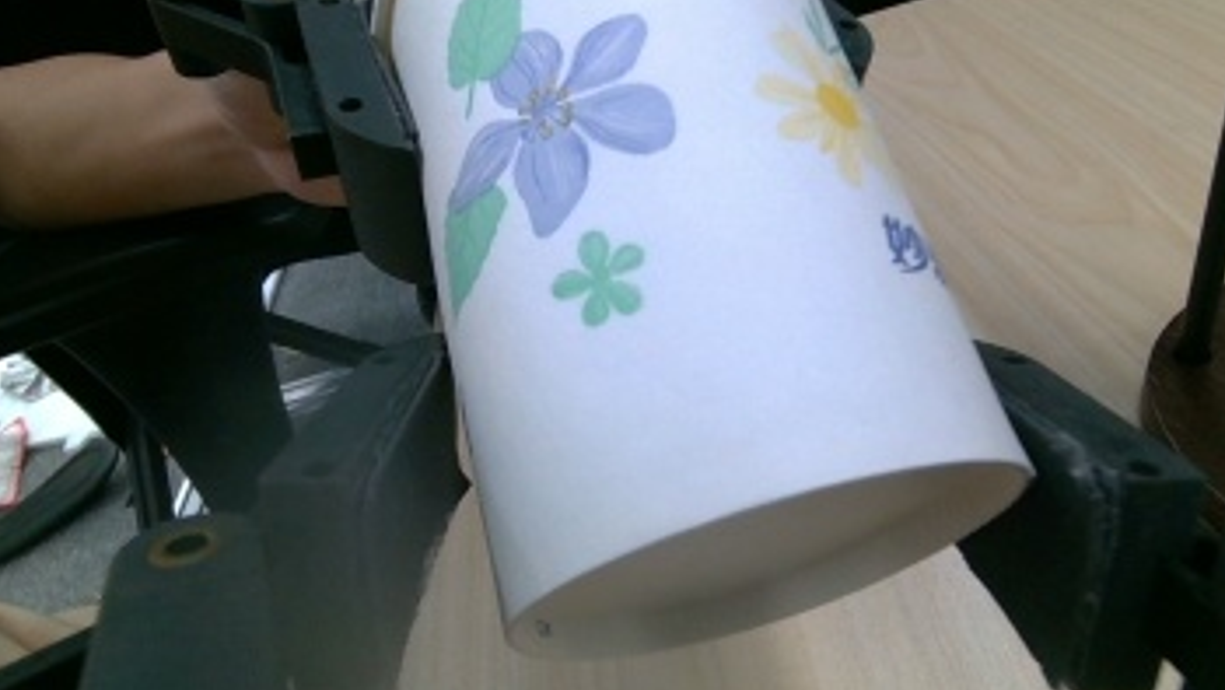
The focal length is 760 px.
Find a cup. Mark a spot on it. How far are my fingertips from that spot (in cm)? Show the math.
Where the fingertips would meet: at (681, 397), depth ≈ 11.2 cm
Cup: at (705, 271), depth ≈ 6.7 cm
Forward = object depth - fingertip depth = 6.7 - 11.2 = -4.5 cm
Right of the fingertips ≈ -0.2 cm
Down from the fingertips ≈ -1.4 cm
Straight-line distance = √(forward² + right² + down²) = √((-4.5)² + (-0.2)² + (-1.4)²) = 4.7 cm
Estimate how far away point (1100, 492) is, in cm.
6.6
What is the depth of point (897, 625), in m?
0.175
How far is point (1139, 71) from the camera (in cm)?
31.7
